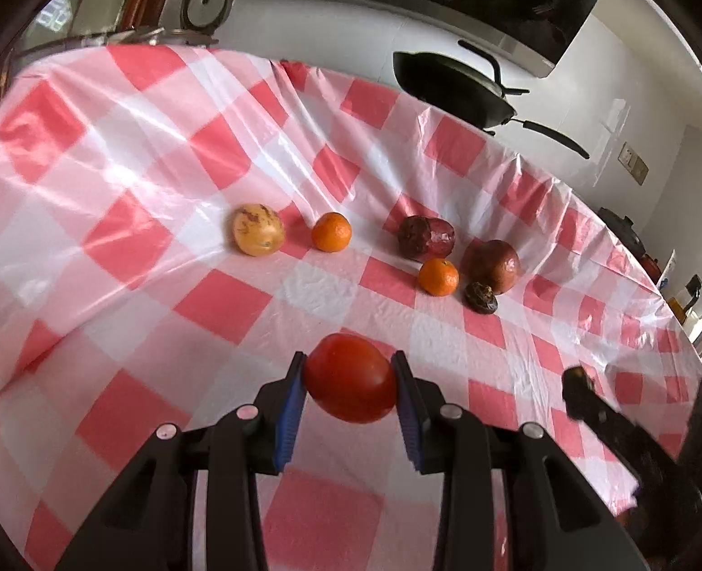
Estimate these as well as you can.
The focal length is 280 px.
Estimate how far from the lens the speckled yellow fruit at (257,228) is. Approx. 0.212 meters.
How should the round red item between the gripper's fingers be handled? Grip gently to avoid bruising
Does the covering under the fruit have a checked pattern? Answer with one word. Yes
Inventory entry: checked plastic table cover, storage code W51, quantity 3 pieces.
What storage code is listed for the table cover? Storage code W51
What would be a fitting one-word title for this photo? Produce
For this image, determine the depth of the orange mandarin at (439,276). Approx. 0.265 meters.
